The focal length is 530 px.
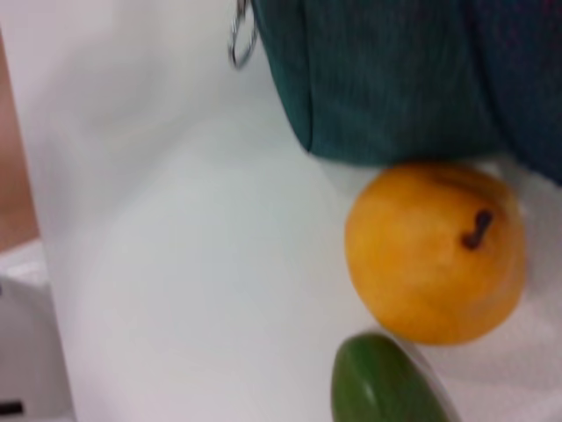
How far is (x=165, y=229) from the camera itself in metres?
0.28

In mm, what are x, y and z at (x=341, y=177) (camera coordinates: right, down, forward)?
(29, -19, 280)

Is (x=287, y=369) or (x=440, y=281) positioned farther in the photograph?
(x=287, y=369)

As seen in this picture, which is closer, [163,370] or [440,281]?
[440,281]

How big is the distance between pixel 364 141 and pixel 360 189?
0.04 m

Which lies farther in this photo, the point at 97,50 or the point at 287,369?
the point at 97,50

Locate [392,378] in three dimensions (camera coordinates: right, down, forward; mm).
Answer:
(42, 65, 210)

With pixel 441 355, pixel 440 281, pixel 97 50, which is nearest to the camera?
pixel 440 281

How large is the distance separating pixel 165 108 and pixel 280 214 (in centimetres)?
9.2

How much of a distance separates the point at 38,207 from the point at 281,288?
0.475 ft

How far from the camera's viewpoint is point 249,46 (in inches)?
12.01

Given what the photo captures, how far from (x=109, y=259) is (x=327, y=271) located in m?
0.12

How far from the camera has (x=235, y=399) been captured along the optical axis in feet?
0.84

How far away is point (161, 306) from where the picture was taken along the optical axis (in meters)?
0.27

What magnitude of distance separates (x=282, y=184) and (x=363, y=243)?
0.283ft

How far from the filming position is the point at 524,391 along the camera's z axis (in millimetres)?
238

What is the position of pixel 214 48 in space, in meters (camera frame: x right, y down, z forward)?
(-0.042, -0.095, 0.311)

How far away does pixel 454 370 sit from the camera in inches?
9.64

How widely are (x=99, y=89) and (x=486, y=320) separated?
0.795ft

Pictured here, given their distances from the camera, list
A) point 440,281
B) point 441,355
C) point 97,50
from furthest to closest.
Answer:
point 97,50 → point 441,355 → point 440,281

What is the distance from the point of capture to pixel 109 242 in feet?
0.94

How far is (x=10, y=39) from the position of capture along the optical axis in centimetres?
33.2

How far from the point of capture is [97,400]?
26.3 cm
